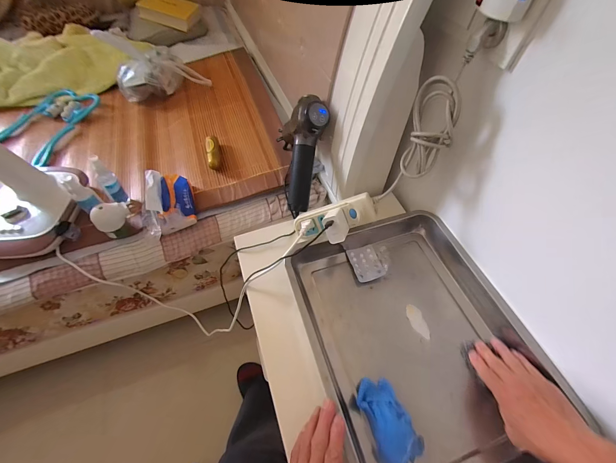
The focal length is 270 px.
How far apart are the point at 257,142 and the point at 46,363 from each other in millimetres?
954

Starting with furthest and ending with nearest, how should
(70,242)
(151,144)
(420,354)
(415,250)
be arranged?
(151,144) > (70,242) > (415,250) > (420,354)

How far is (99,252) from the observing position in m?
0.650

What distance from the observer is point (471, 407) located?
0.441 metres

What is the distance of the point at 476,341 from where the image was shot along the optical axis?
0.481 metres

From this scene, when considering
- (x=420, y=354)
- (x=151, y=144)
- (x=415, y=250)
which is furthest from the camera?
(x=151, y=144)

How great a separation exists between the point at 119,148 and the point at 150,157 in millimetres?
114

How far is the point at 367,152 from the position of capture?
0.559 meters

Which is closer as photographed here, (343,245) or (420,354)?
(420,354)

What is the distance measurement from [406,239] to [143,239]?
0.608 m

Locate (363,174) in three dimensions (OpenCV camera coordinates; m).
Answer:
(0.127, -0.131, 0.616)

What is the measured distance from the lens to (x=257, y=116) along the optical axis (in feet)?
2.843

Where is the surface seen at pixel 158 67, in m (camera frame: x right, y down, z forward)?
(-0.508, -0.558, 0.920)

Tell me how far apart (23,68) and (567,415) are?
5.362ft

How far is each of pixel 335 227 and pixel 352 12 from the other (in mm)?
382

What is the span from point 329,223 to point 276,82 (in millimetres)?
733

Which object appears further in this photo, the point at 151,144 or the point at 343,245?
the point at 151,144

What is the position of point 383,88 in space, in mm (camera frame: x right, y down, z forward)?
(124, -236, 446)

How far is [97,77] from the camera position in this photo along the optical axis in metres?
1.010

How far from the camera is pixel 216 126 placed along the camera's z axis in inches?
33.48

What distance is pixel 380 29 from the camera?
0.414 metres

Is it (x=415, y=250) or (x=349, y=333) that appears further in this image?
(x=415, y=250)

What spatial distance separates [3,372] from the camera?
0.787 metres
